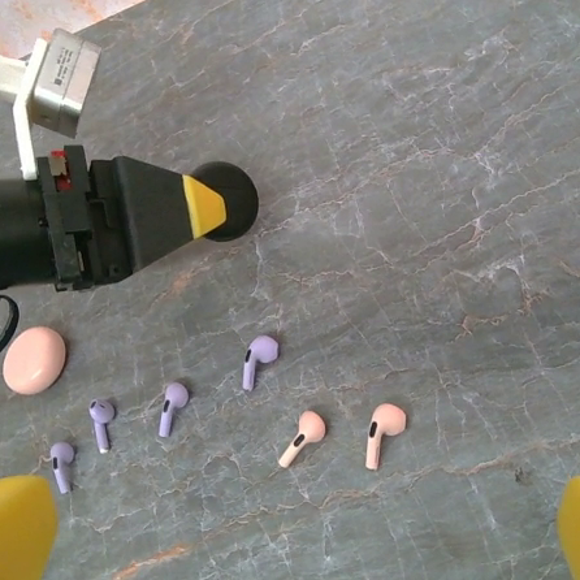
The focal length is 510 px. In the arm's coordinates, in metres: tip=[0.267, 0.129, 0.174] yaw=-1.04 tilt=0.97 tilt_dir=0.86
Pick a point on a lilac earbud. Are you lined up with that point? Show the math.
Lilac earbud: pixel (263, 350)
Going straight down, the gripper lands at: (460, 525)
Offset right in the image ~ -0.095 m
Offset up in the image ~ 0.093 m
Image right, in the arm's axes = (cos(yaw), sin(yaw)) = (cos(-1.04), sin(-1.04)) = (0.506, -0.862)
Image up, in the arm's axes = (-sin(yaw), cos(yaw)) = (0.862, 0.506)
Move = offset right * image right + offset up * image up = -0.095 * (0.506, -0.862) + 0.093 * (0.862, 0.506) = (0.032, 0.129) m
New position = tip + move = (0.267, 0.129) + (0.032, 0.129) = (0.299, 0.258) m
Distance to move = sqrt(0.032**2 + 0.129**2) = 0.133 m
Lined up (within 0.02 m)? 0.133 >= 0.02, so no
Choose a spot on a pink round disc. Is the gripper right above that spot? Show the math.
Pink round disc: pixel (34, 360)
Going straight down, the gripper lands at: (460, 525)
Offset right in the image ~ -0.271 m
Offset up in the image ~ 0.108 m
Image right, in the arm's axes = (cos(yaw), sin(yaw)) = (cos(-1.04), sin(-1.04)) = (0.506, -0.862)
Image up, in the arm's axes = (-sin(yaw), cos(yaw)) = (0.862, 0.506)
Move = offset right * image right + offset up * image up = -0.271 * (0.506, -0.862) + 0.108 * (0.862, 0.506) = (-0.044, 0.288) m
New position = tip + move = (0.267, 0.129) + (-0.044, 0.288) = (0.223, 0.417) m
Distance to move = sqrt((-0.044)**2 + 0.288**2) = 0.291 m
Lined up (within 0.02 m)? 0.291 >= 0.02, so no
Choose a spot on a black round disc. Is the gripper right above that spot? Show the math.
Black round disc: pixel (225, 178)
Going straight down, the gripper lands at: (460, 525)
Offset right in the image ~ -0.107 m
Offset up in the image ~ 0.195 m
Image right, in the arm's axes = (cos(yaw), sin(yaw)) = (cos(-1.04), sin(-1.04)) = (0.506, -0.862)
Image up, in the arm's axes = (-sin(yaw), cos(yaw)) = (0.862, 0.506)
Move = offset right * image right + offset up * image up = -0.107 * (0.506, -0.862) + 0.195 * (0.862, 0.506) = (0.114, 0.191) m
New position = tip + move = (0.267, 0.129) + (0.114, 0.191) = (0.381, 0.320) m
Distance to move = sqrt(0.114**2 + 0.191**2) = 0.222 m
Lined up (within 0.02 m)? 0.222 >= 0.02, so no
